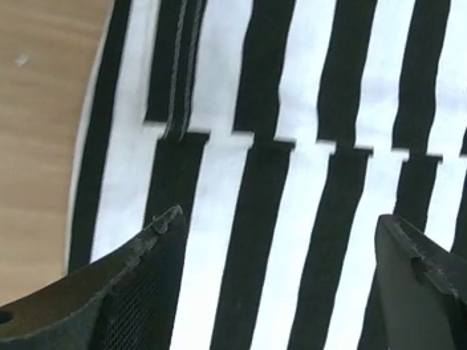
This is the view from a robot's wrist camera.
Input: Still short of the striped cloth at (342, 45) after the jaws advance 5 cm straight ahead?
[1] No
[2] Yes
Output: [2]
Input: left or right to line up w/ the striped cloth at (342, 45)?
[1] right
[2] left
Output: [1]
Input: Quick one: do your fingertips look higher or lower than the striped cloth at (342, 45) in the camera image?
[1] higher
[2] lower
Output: [2]
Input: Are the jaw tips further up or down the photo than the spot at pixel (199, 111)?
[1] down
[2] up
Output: [1]
